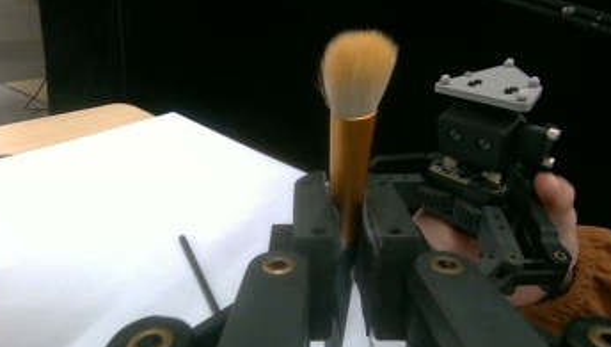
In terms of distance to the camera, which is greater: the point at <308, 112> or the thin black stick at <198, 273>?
The point at <308, 112>.
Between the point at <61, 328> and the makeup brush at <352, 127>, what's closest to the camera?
The makeup brush at <352, 127>.
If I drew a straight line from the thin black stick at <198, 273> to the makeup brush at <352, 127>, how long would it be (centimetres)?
About 28.3 cm.
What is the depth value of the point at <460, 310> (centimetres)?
About 5.9 cm.
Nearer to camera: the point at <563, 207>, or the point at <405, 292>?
The point at <405, 292>.
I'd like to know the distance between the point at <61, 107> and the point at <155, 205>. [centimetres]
About 117.6 cm.
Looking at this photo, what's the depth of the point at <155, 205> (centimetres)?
About 39.5 cm.
